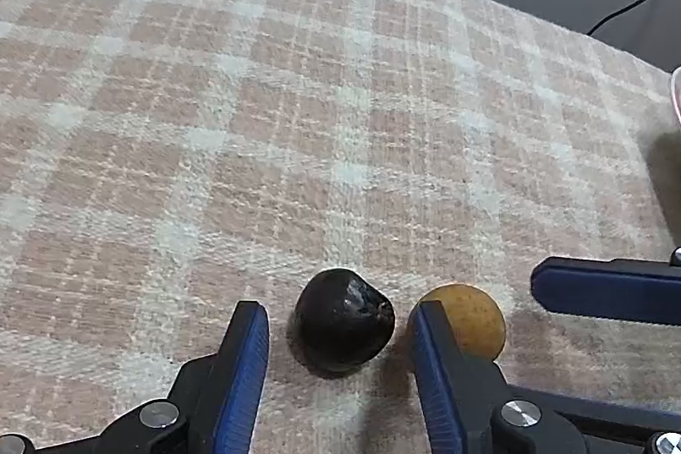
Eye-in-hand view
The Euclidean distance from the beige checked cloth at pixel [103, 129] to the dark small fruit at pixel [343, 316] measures 3.8 inches.
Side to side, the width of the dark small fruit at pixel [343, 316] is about 0.9 inches.
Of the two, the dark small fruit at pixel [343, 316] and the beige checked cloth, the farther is the beige checked cloth.
